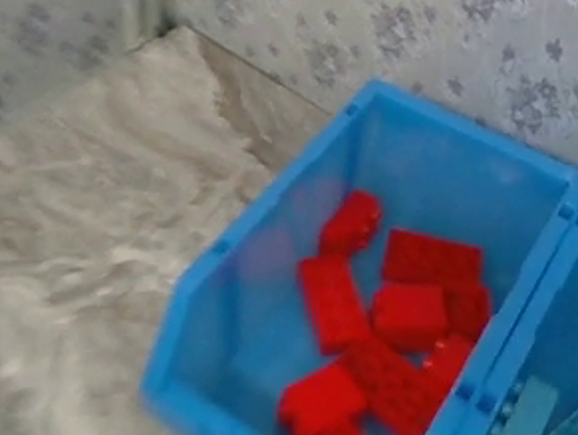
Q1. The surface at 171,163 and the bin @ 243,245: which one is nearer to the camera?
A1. bin @ 243,245

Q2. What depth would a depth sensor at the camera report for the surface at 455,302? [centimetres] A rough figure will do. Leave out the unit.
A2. 50

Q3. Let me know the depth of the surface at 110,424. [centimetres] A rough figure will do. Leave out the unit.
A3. 46

